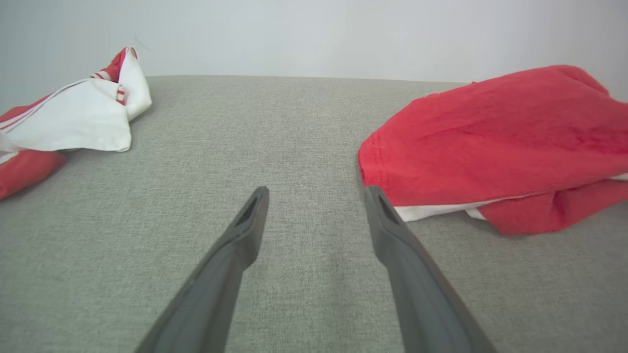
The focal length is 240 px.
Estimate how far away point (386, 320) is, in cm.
14.2
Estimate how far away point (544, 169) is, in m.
0.161
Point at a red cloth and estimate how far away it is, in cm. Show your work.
Position in the image: (520, 135)
Endpoints: (484, 81), (510, 234)
Apparent size = √((510 − 484)² + (234 − 81)²) = 155 px
Real size ≈ 12.2 cm
Depth = focal length × real size / apparent size = 240 × 12.2 / 155 = 18.9 cm
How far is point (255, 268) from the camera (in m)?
0.158
